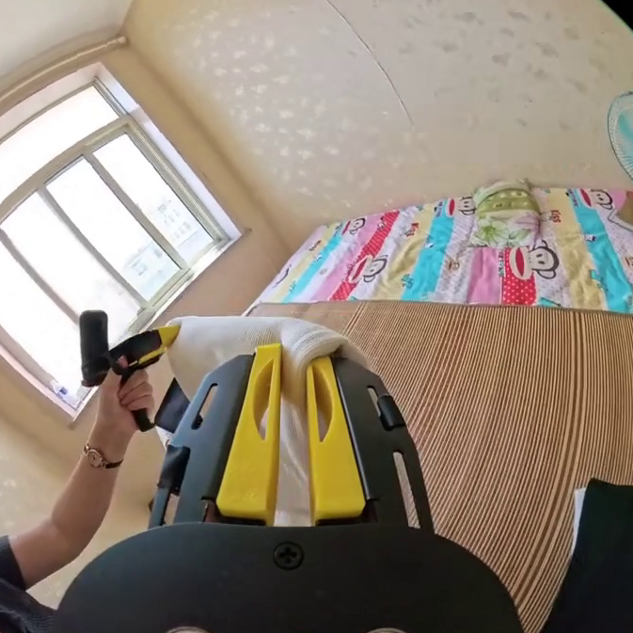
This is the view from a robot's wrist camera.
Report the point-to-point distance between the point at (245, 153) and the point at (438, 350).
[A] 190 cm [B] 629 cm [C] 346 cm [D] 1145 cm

A

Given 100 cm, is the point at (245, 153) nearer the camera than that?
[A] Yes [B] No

B

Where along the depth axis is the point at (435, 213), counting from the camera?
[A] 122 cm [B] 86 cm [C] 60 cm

A

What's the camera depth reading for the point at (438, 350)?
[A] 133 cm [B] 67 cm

B

